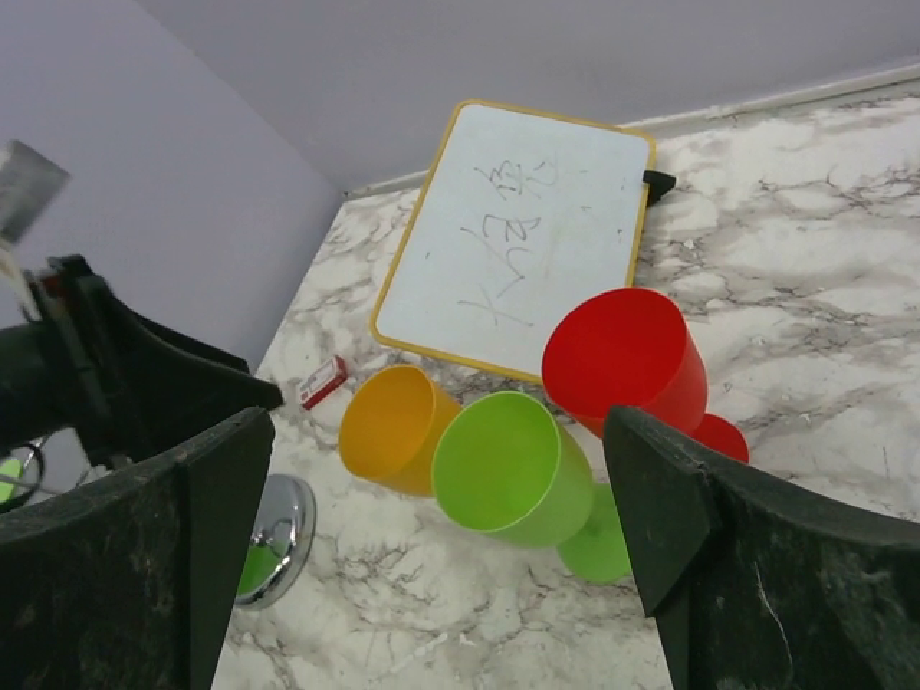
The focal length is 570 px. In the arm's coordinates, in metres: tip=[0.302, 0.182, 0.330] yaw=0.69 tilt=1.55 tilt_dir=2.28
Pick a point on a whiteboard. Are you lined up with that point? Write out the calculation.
Whiteboard: pixel (525, 223)
Where the gripper would land, going straight down: (719, 629)
Error right in the picture: about -0.058 m
Error up in the picture: about 0.341 m
Picture right, in the arm's axes = (cos(yaw), sin(yaw)) = (cos(0.69), sin(0.69)) = (0.771, 0.637)
Picture up, in the arm's axes = (-sin(yaw), cos(yaw)) = (-0.637, 0.771)
Move = error right * picture right + error up * picture up = -0.058 * (0.771, 0.637) + 0.341 * (-0.637, 0.771) = (-0.262, 0.226) m
New position = tip + move = (0.302, 0.182) + (-0.262, 0.226) = (0.040, 0.408) m
Length of the move = sqrt((-0.262)^2 + 0.226^2) = 0.346 m
Lined up (within 0.02 m)? 0.346 >= 0.02, so no
